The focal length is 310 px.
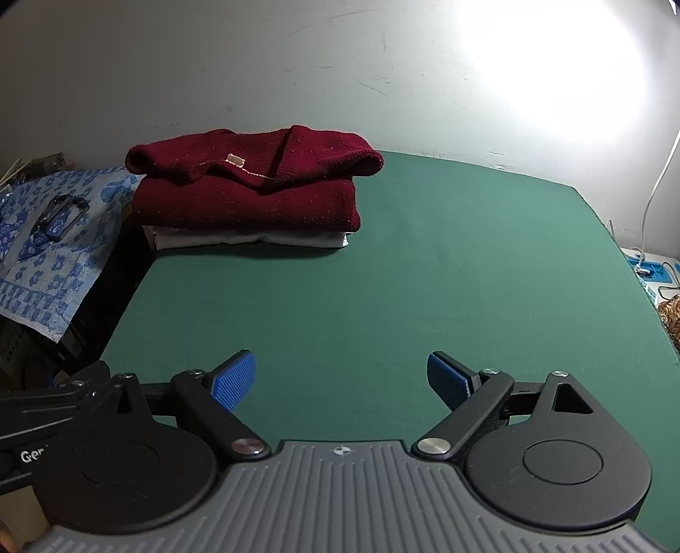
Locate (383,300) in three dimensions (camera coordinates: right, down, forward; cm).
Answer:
(4.6, 2.6, 32.6)

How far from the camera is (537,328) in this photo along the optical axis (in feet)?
1.01

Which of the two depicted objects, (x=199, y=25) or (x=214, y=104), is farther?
(x=214, y=104)

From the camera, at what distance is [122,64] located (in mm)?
438

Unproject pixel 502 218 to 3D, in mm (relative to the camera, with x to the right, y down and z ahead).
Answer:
(262, -92, 456)

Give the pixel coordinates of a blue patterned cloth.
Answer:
[55,248]

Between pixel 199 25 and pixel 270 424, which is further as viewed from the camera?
pixel 199 25

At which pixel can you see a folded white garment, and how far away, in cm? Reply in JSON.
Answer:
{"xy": [250, 237], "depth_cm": 37.1}

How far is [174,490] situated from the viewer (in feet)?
0.13

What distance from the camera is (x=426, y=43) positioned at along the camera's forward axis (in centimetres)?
43.8

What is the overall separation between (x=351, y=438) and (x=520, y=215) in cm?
44.9

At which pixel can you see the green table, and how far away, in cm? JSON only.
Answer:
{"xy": [383, 277], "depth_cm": 35.0}

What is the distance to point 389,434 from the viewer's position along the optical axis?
0.751ft

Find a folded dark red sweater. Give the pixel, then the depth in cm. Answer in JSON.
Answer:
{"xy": [251, 196], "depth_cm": 34.1}

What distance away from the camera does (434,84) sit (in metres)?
0.49

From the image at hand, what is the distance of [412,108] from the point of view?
0.53m

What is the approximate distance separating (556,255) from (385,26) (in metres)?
0.48

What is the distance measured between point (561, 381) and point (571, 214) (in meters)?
0.59

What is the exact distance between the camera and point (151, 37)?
0.41 meters

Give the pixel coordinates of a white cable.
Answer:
[644,218]

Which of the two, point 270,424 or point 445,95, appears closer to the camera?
point 270,424

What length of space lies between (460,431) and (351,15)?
0.60 metres
